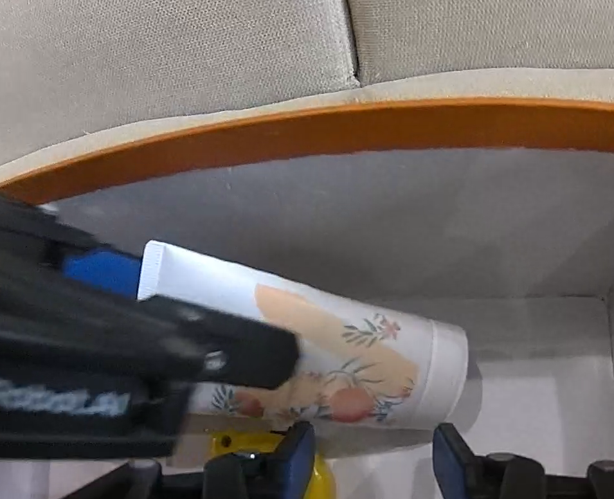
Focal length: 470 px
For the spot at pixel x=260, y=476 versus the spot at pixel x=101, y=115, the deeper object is the spot at pixel x=101, y=115.
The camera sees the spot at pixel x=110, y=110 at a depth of 35.9 cm.
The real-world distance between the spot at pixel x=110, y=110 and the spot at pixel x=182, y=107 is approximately 7.4 cm.
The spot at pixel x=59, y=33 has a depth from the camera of 32.6 cm.
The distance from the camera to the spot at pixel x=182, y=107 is 33.5 cm.
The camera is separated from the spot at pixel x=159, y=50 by 30.9 cm.
